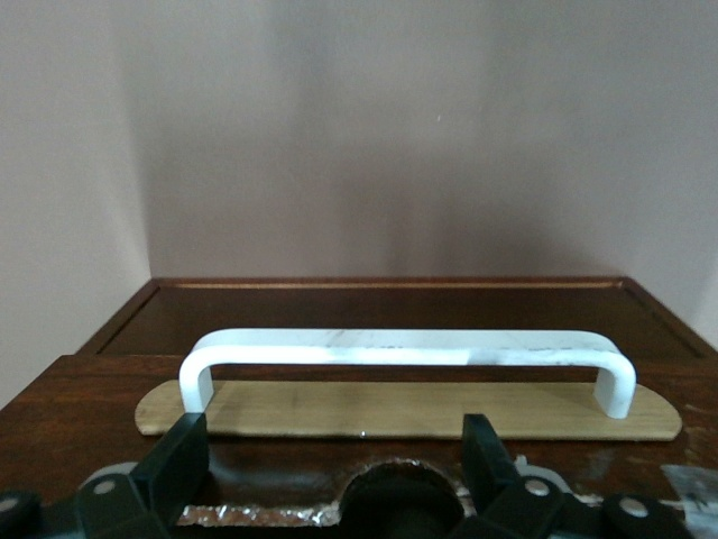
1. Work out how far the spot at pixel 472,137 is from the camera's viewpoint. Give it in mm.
Roughly 267 mm.
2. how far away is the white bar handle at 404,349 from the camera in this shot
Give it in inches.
I'd say 5.9 in.
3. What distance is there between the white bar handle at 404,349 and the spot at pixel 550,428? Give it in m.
0.068 m
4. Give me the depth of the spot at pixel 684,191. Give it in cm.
Its depth is about 27.9 cm.
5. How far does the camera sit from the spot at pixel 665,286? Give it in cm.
About 31.0 cm.
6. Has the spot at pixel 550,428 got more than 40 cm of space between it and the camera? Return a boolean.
false
